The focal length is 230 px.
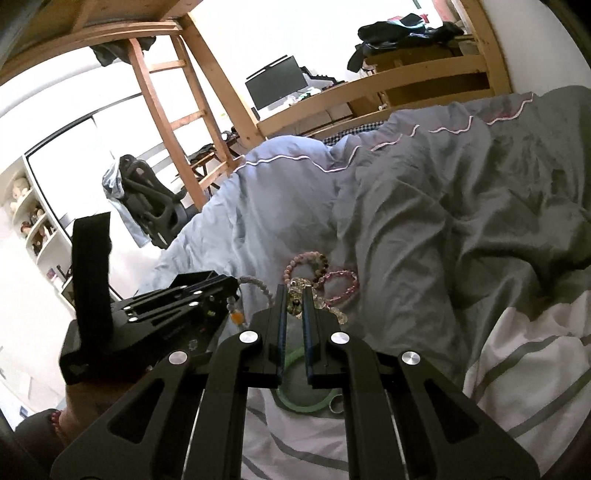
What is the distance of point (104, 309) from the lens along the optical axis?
9.9 centimetres

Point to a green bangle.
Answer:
(300,400)

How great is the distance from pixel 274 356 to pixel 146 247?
241.3 centimetres

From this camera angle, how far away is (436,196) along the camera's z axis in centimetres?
26.0

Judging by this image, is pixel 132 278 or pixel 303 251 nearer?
pixel 303 251

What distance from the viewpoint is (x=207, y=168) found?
91.19 inches

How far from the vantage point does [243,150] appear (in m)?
2.135

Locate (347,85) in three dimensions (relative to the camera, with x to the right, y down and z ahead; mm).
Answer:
(190, -557, 678)

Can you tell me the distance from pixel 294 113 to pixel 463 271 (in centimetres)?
83.8

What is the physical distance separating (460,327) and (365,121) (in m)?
0.801

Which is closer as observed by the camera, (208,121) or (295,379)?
(295,379)

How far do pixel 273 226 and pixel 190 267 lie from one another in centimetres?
22.0

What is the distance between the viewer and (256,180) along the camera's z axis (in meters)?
0.559

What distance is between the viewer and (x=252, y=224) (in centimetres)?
46.0

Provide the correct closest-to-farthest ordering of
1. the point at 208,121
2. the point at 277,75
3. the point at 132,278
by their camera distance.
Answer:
1. the point at 208,121
2. the point at 277,75
3. the point at 132,278

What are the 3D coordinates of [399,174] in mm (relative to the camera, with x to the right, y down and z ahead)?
(135, -84, 266)

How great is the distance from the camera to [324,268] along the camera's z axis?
309mm

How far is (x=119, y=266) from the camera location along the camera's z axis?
1.664 metres
